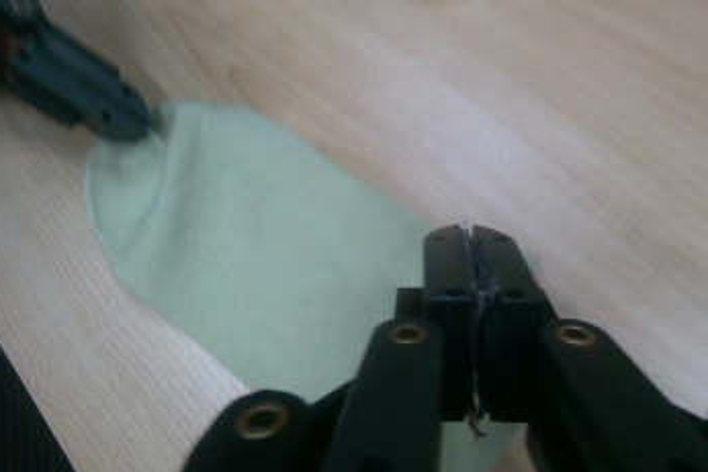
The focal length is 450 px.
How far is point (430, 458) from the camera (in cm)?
4.9
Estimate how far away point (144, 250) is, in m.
0.157
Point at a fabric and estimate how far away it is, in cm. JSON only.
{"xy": [260, 246], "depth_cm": 15.4}
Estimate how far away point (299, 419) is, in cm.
5.8
